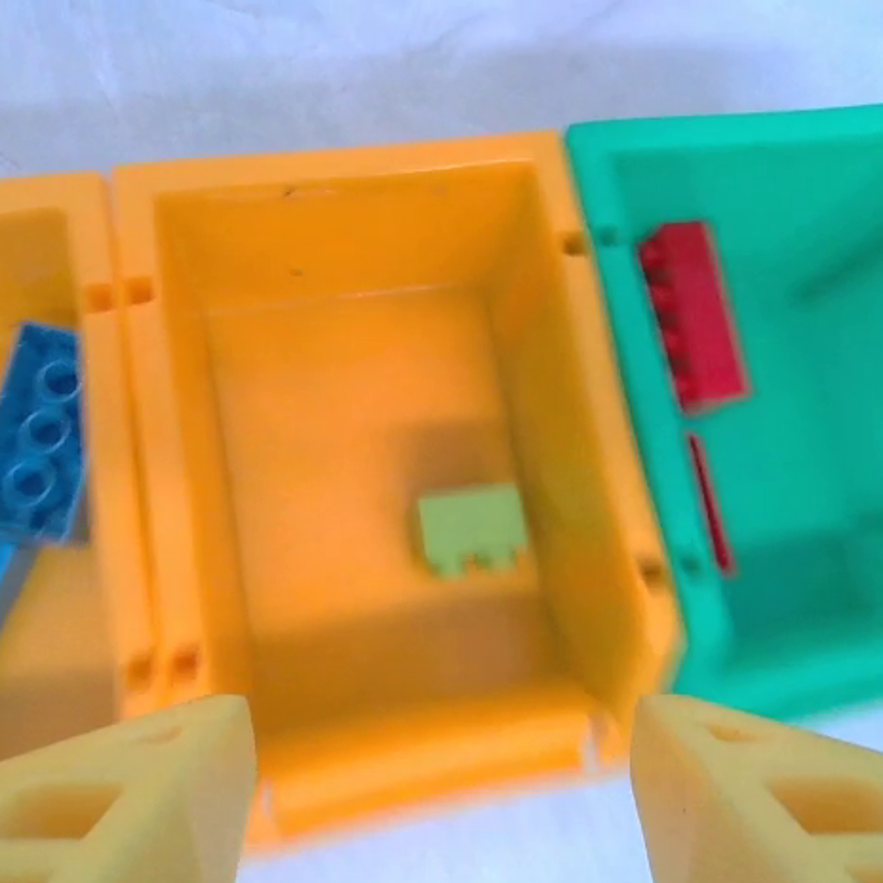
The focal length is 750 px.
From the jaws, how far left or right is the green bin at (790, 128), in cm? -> Close to 10.3 centimeters to the right.
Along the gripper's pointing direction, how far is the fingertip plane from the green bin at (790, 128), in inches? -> Something like 6.6 inches.
